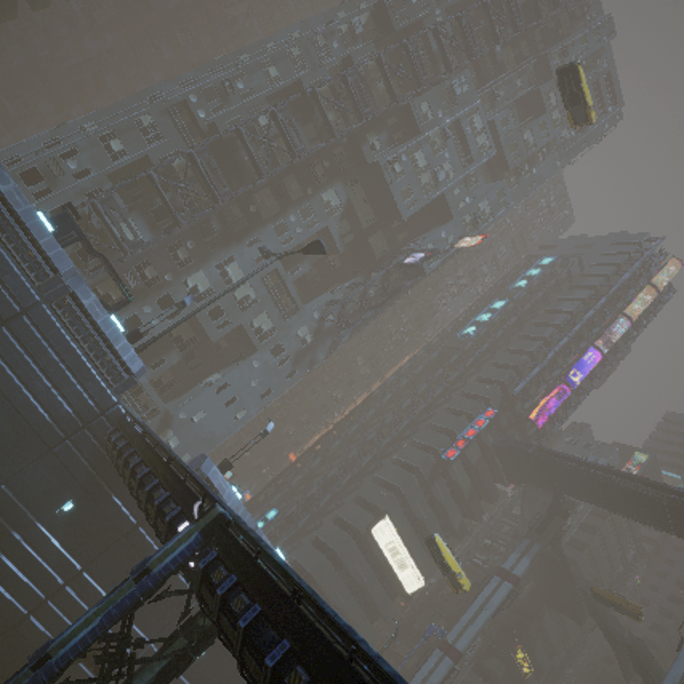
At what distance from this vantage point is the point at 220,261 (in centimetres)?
4222

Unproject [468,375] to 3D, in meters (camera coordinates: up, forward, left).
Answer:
(-4.14, 63.98, -15.53)

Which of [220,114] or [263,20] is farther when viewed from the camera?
[263,20]

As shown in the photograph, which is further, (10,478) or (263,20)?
(263,20)

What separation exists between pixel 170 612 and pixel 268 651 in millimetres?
21549

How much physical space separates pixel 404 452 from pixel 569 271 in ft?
119

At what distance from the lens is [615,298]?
221 feet

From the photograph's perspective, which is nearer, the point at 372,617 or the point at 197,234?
the point at 197,234

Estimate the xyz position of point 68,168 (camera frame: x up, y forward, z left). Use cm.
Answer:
(1218, 3532, 1932)

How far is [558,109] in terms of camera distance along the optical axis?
205 ft

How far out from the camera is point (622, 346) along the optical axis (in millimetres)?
73591

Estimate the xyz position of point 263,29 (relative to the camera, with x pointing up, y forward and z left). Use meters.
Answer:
(46.75, 75.95, 11.85)

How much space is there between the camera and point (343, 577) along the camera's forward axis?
51.3 m

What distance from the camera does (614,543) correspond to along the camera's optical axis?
74479mm

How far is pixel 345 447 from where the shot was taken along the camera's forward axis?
205 feet

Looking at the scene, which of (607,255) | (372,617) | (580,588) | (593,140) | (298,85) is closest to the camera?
(298,85)

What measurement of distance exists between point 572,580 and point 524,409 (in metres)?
20.3

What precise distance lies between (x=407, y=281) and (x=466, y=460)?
22.2m

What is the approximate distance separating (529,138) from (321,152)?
1103 inches

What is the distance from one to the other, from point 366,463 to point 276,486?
10769mm

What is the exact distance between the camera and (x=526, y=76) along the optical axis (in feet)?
200

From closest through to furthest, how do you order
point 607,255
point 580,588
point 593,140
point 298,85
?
point 298,85, point 580,588, point 593,140, point 607,255

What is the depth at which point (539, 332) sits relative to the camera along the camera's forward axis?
65316 mm
